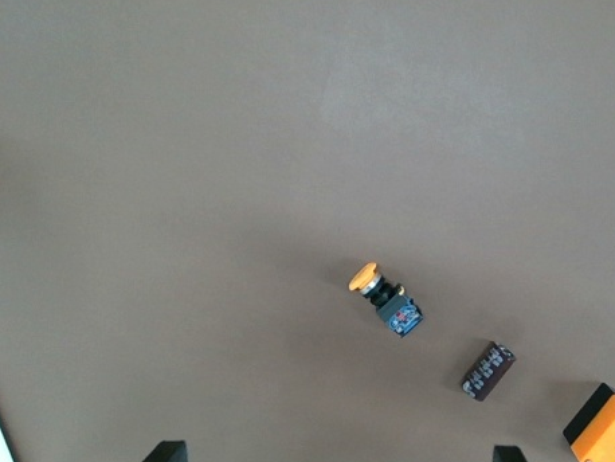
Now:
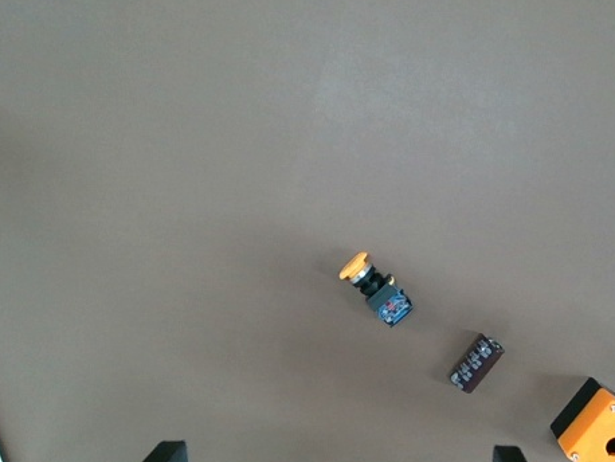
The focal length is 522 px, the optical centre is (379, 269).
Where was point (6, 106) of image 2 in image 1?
[12, 124]
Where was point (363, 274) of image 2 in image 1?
[373, 285]
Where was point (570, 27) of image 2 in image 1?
[577, 31]
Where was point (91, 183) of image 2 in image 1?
[99, 198]
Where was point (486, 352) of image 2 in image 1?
[498, 360]
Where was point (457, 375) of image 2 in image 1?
[468, 383]
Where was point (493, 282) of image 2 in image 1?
[503, 290]
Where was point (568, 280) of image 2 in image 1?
[579, 286]
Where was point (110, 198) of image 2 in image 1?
[118, 213]
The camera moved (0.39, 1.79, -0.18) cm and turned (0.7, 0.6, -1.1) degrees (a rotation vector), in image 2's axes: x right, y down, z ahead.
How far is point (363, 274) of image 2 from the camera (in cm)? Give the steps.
Match in image 1: (373, 285)
Lens distortion: small
Corrected for the turn = (373, 285) rotated by (-0.7, -0.6, 1.1) degrees = (367, 291)
Shift in y = 291 - 274 = 17 px
Pixels from centre = 291 - 269 = 22 px
Depth = (focal length · move down - pixels from centre · move ahead) / shift = (522 · 1.79 - 22 · (-0.18)) / 17 = (934.38 - (-3.96)) / 17 = 938.34 / 17 = 55.2 cm
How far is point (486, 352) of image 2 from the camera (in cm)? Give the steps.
Match in image 1: (498, 360)
Lens distortion: small
Corrected for the turn = (498, 360) rotated by (-0.7, -0.6, 1.1) degrees = (491, 369)
Shift in y = 369 - 352 = 17 px
Pixels from centre = 369 - 269 = 100 px
Depth = (focal length · move down - pixels from centre · move ahead) / shift = (522 · 1.79 - 100 · (-0.18)) / 17 = (934.38 - (-18)) / 17 = 952.38 / 17 = 56.0 cm
